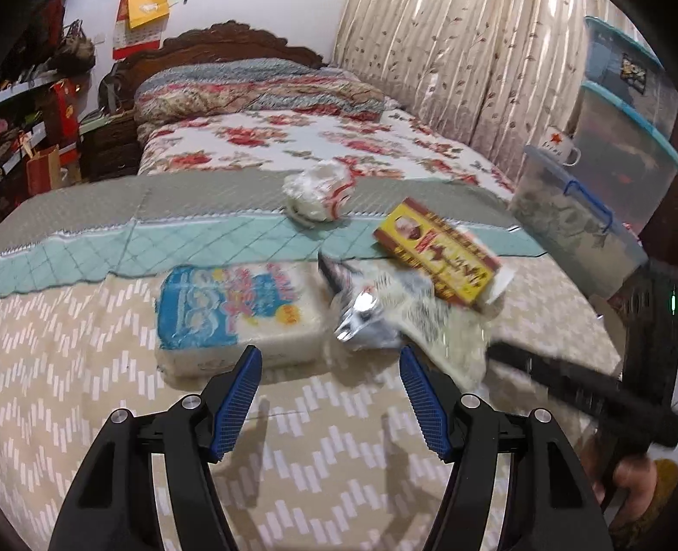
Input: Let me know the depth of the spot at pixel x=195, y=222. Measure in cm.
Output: About 24.9 centimetres.
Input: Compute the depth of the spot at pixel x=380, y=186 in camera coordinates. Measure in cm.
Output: About 45.0 centimetres.
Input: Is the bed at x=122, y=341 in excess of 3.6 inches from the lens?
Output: Yes.
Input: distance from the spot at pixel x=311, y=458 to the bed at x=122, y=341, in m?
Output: About 0.147 metres.
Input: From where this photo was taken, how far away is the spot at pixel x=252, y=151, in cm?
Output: About 64.1 centimetres.
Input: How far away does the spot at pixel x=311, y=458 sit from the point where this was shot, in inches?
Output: About 4.8 inches.
